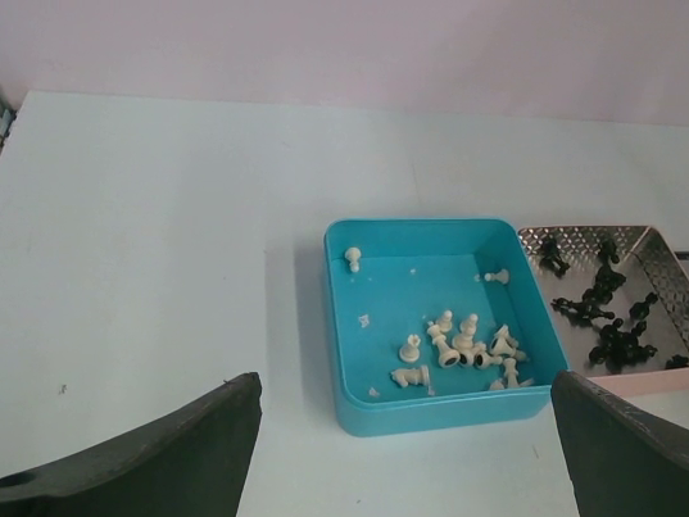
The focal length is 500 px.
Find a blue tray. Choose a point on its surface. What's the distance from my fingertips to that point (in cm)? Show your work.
Where the fingertips would meet: pixel (406, 371), depth: about 14.9 cm
Blue tray: pixel (424, 268), depth: about 50.8 cm
Forward = object depth - fingertip depth = 50.8 - 14.9 = 35.9 cm
Right of the fingertips: about 1.4 cm
Down from the fingertips: about -6.2 cm
Distance = sqrt(forward^2 + right^2 + down^2) = sqrt(35.9^2 + 1.4^2 + (-6.2)^2) = 36.5 cm
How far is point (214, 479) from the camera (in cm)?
11.3
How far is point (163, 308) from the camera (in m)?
0.438
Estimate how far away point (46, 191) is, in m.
0.488
